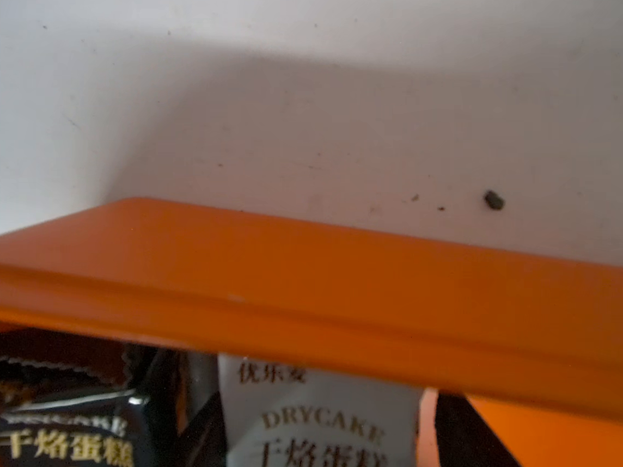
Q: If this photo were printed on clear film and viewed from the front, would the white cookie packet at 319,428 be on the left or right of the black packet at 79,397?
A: right
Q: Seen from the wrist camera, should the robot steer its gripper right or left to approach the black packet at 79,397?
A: left
